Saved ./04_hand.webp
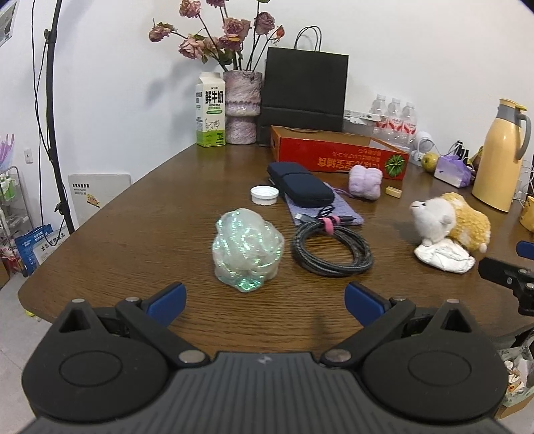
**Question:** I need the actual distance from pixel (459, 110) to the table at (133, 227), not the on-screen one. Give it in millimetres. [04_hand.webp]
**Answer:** 1149 mm

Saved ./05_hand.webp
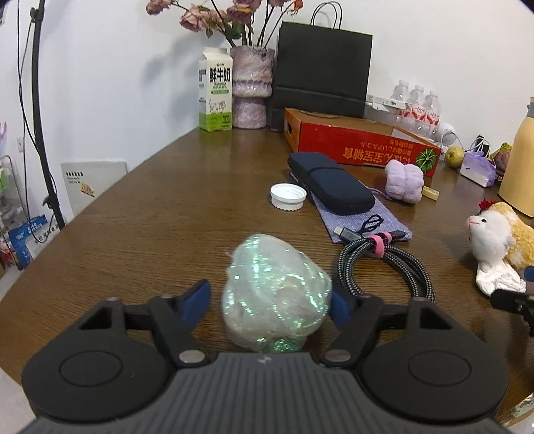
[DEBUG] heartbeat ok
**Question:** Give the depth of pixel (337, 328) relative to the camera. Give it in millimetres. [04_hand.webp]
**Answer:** 177 mm

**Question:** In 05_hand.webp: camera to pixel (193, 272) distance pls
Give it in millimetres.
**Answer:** 188 mm

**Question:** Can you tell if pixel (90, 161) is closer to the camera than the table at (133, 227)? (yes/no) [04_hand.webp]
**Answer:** no

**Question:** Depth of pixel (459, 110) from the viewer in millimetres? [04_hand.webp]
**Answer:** 713 mm

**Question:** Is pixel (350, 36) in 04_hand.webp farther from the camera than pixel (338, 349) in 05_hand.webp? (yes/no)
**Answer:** yes

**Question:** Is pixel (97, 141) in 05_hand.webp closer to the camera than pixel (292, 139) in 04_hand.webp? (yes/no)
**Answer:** no

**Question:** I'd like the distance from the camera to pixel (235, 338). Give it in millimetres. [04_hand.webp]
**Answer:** 165 mm

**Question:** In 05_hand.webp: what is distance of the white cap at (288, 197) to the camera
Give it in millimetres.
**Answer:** 273 mm

